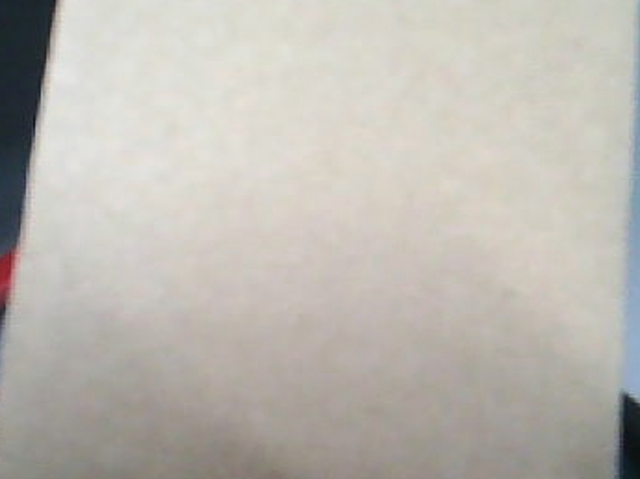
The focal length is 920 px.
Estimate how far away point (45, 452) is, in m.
0.082
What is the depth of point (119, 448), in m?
0.082
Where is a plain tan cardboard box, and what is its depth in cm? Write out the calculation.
Location: (329, 207)
Endpoints: (26, 211), (626, 240)
Size in the image = √((626 − 26)² + (240 − 211)²) = 601 px
Physical size ≈ 5.6 cm
Distance = focal length × physical size ÷ size in the image = 920 × 5.6 ÷ 601 = 8.6 cm
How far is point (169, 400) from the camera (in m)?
0.082
